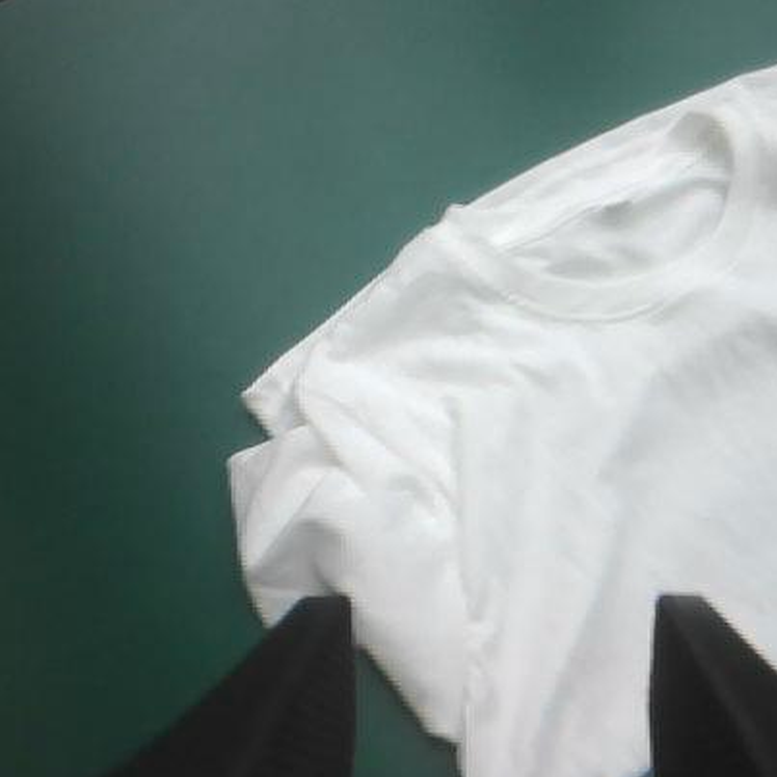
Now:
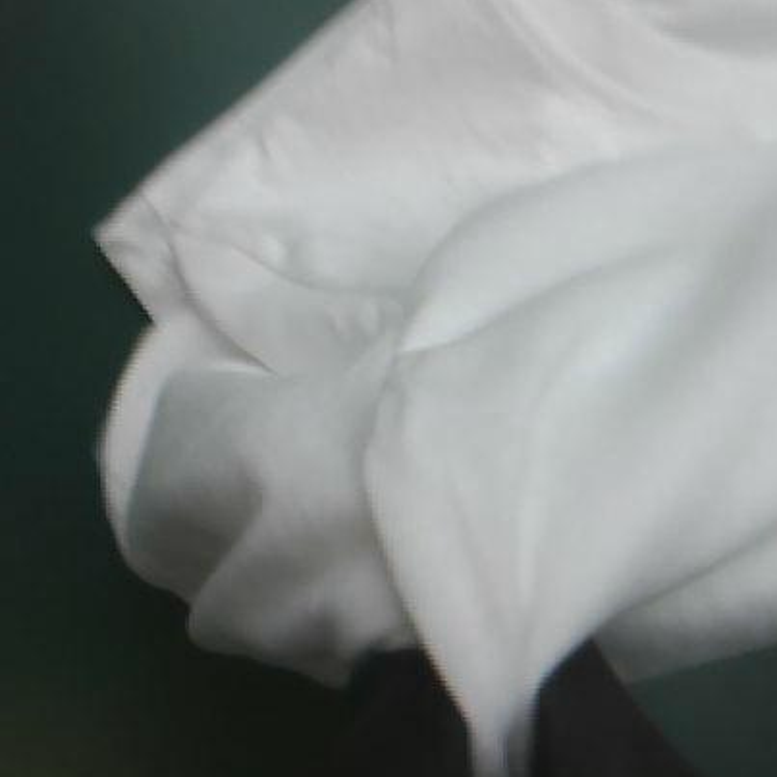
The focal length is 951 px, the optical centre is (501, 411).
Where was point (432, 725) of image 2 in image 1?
on the gripper
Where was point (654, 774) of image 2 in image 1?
on the gripper
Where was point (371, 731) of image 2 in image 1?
on the gripper
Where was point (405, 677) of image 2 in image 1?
on the gripper
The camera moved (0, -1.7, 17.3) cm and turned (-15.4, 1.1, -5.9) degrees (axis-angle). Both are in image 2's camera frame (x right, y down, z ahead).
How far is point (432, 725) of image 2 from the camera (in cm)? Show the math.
Same point in image 1: it moves with the camera, so can't triangulate
Depth by eye ≈ 8.5 cm
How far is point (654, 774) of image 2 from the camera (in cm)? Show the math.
Same point in image 1: it moves with the camera, so can't triangulate
Depth by eye ≈ 7.8 cm
